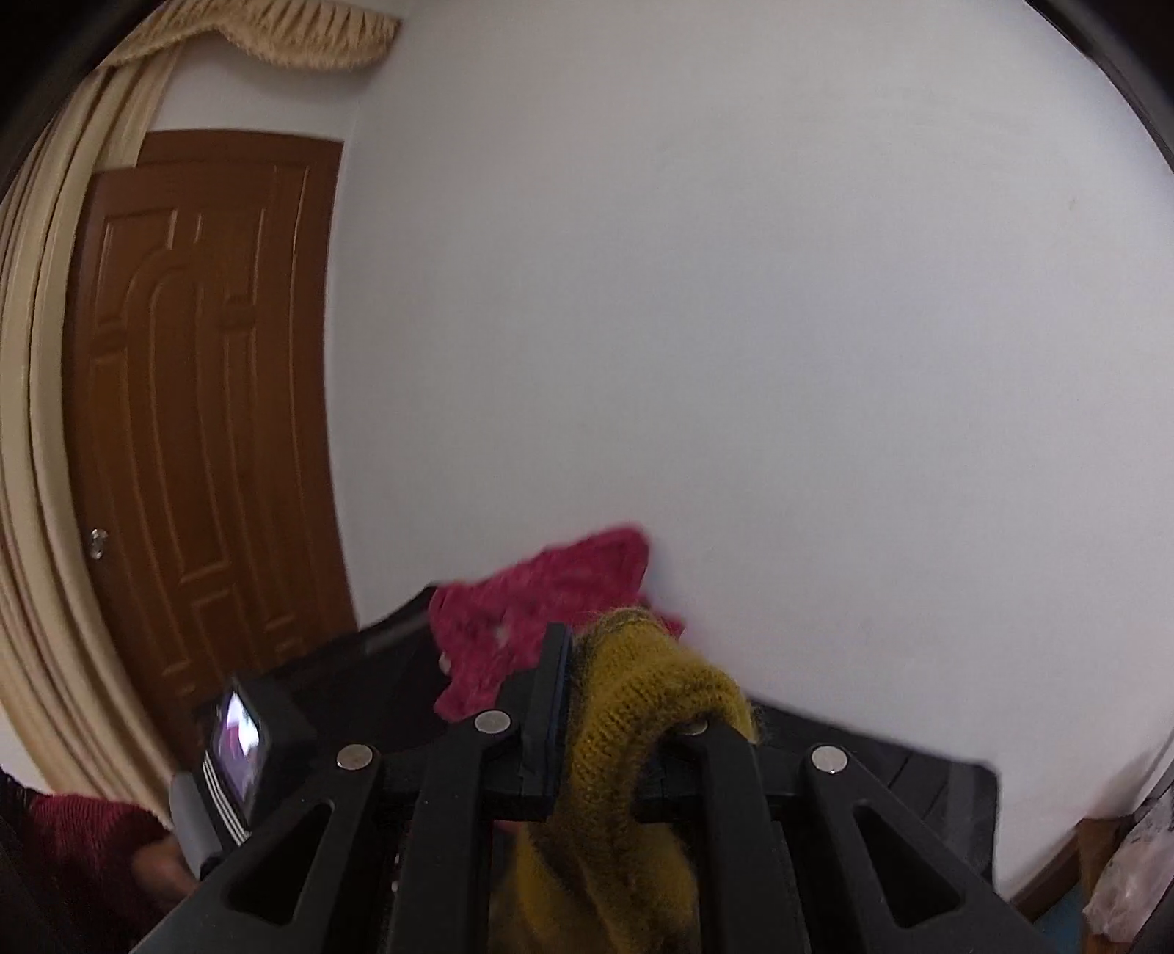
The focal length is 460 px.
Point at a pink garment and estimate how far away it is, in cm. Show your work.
Pixel: (491, 624)
Endpoints: (445, 655), (640, 585)
Size in the image = sqrt((640 - 445)**2 + (655 - 585)**2) = 207 px
Physical size ~ 33.2 cm
Depth = focal length * physical size / size in the image = 460 * 33.2 / 207 = 73.8 cm
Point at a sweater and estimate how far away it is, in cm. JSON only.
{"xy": [617, 875], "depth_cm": 7.4}
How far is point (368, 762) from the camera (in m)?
0.066
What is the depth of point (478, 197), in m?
0.726
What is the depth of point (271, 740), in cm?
17.7
